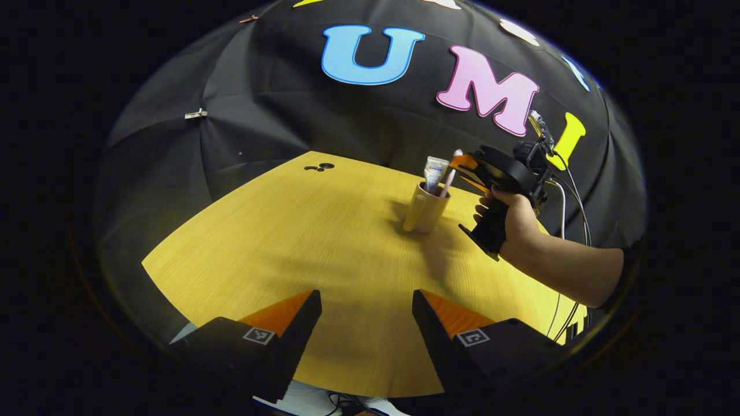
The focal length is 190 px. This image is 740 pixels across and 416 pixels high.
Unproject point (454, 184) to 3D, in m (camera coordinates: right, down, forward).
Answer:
(0.342, -0.133, 0.690)

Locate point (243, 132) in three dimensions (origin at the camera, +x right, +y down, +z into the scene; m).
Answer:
(-0.490, -0.355, 0.532)

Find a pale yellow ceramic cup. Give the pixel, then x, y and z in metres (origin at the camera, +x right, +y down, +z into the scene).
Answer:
(425, 210), at (0.112, -0.007, 0.359)

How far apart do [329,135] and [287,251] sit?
546 millimetres

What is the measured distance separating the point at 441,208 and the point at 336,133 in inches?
19.98

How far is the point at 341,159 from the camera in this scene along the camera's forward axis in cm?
68.4

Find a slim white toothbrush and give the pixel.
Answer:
(451, 174)

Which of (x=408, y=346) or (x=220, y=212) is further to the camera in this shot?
(x=220, y=212)

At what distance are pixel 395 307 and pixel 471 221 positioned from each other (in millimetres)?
404

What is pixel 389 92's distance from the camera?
1.564 ft

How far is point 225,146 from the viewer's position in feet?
1.702

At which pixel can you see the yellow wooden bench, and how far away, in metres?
[300,243], 0.299 metres

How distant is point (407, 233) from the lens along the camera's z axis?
15.18 inches

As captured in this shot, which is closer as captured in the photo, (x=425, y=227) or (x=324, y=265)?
(x=324, y=265)

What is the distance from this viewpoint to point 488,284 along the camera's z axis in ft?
0.927

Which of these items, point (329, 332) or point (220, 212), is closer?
point (329, 332)

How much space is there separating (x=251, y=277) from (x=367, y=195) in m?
0.360

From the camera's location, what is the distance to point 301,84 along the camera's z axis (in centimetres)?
47.4

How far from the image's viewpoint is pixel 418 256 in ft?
1.082

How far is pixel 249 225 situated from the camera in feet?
0.985
